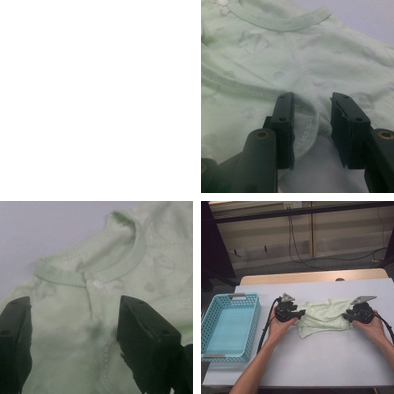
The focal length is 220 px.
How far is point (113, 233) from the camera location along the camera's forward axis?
207 mm

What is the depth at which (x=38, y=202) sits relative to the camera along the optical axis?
0.221 metres

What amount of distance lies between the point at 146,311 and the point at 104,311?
6.0cm

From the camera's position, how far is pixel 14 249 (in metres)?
0.176

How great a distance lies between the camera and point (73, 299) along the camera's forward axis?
0.156 m

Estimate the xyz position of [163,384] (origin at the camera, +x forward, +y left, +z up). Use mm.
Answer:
(75, -21, -28)

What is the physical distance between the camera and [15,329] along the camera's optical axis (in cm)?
7.3

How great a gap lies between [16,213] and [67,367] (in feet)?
0.504

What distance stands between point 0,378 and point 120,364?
0.228 ft

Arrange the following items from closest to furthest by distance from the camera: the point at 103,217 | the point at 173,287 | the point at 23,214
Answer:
the point at 173,287 < the point at 23,214 < the point at 103,217

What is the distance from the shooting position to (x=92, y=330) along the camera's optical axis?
0.433 ft

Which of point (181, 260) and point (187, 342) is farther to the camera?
point (181, 260)

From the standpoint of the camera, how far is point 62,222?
210 mm

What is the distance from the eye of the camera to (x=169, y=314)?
160 millimetres

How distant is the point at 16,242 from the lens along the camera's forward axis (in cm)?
18.1

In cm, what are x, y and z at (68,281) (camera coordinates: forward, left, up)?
(16.2, 2.1, 1.2)

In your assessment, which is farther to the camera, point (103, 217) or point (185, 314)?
point (103, 217)

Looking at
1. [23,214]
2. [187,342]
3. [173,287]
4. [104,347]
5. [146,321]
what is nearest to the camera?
[146,321]

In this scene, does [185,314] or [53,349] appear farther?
[185,314]

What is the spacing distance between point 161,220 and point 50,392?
200 mm

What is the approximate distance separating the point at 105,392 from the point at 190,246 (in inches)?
6.53

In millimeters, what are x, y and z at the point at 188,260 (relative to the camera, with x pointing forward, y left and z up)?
(210, -77, 32)
